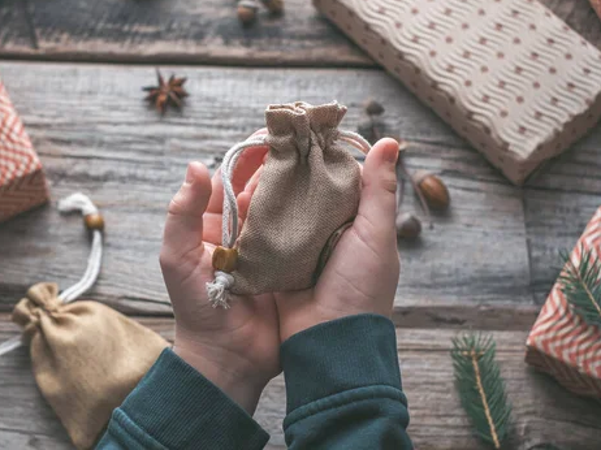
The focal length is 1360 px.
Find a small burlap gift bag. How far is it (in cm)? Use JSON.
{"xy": [288, 202], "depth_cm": 66.6}
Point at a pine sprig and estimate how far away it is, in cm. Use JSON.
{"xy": [587, 289], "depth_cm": 77.0}
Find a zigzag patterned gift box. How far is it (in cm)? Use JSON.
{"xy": [586, 341], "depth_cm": 77.3}
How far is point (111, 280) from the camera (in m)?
0.83
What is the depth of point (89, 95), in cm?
88.4
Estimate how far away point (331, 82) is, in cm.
88.4
